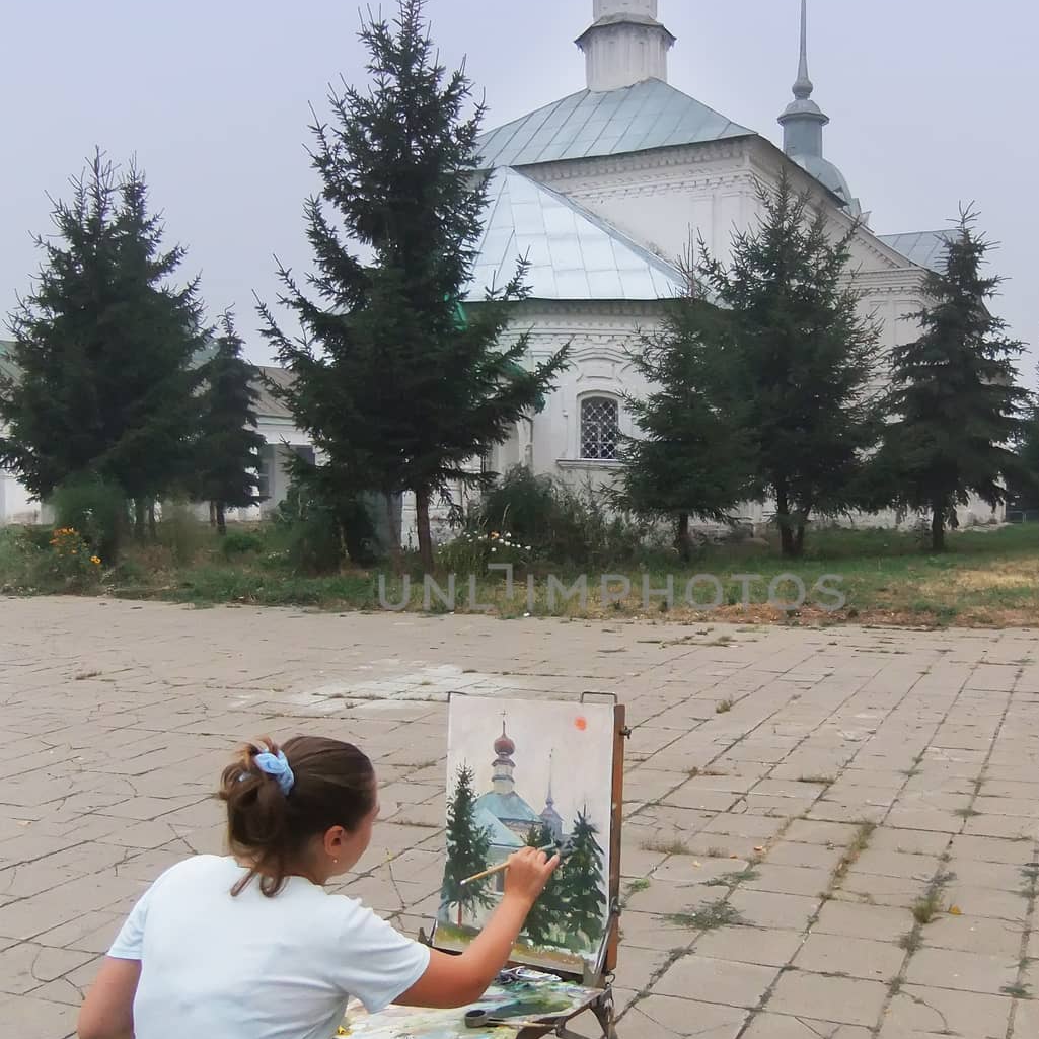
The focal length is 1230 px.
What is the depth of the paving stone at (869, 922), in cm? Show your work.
Edges: (818, 915), (911, 928)
True size ~ 36.6 cm
Size in pixels = sqrt((911 - 818)**2 + (928 - 915)**2) = 94 px
Depth = focal length * true size / size in pixels = 1230 * 36.6 / 94 = 478.9 cm
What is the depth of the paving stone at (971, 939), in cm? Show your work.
Edges: (925, 933), (1019, 947)
True size ~ 36.0 cm
Size in pixels = sqrt((1019 - 925)**2 + (947 - 933)**2) = 95 px
Depth = focal length * true size / size in pixels = 1230 * 36.0 / 95 = 466.1 cm
